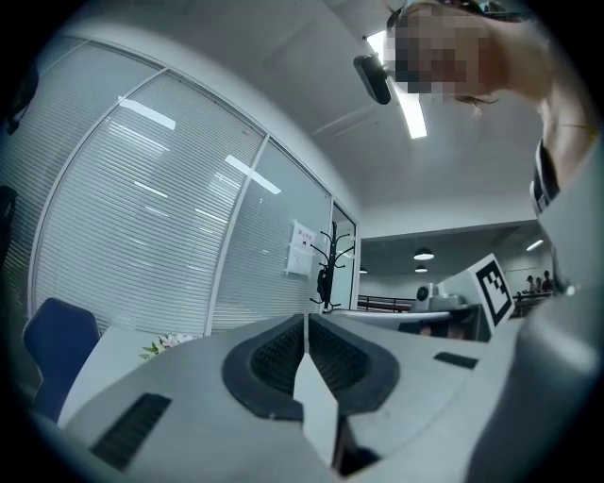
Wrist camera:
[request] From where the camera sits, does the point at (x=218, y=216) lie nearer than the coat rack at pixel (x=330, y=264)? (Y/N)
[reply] Y
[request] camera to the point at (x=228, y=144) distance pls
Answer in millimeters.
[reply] ~854 mm
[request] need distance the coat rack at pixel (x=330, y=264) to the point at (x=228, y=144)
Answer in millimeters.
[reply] ~1219 mm
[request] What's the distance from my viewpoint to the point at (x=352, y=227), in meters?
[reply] ~2.360 m
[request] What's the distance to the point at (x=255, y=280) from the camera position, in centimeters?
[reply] ~94.2 cm
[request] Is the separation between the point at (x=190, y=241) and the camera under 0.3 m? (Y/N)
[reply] N
